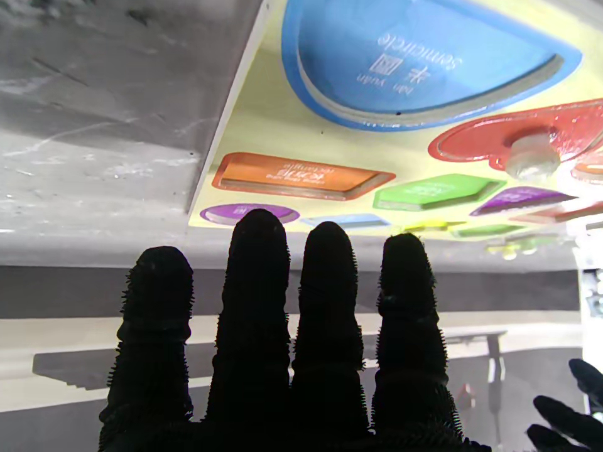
(1) farther from camera: the orange rectangle at x=299, y=176 or the spot at x=206, y=235? Reply in plain English.
Solution: Looks like the spot at x=206, y=235.
(2) Depth estimate for the spot at x=216, y=31, please. Give it in centimeters. Round it. Reply in plain English.
Solution: 6 cm, roughly.
(3) Depth of the blue semicircle at x=419, y=59 from the viewer, in centimeters? Round it. Reply in plain English.
Solution: Its depth is about 7 cm.
(4) Give me the range from the camera to the spot at x=169, y=85. Give it in centimeters. Round it. Reply in plain English.
Solution: It's 8 cm away.
(5) What distance separates the spot at x=314, y=127 from the camera, in centimeters? Round it. Reply in plain English.
Solution: Roughly 9 cm.
(6) Not the pixel distance, the real one: how far is the blue semicircle at x=419, y=59 from the spot at x=494, y=129, in centimeters? Round it. Reply in plain English.
Solution: 4 cm or so.
(7) Which one is farther, camera-wise: the spot at x=93, y=385 or the spot at x=494, y=129? Reply in plain English.
Solution: The spot at x=93, y=385 is further.
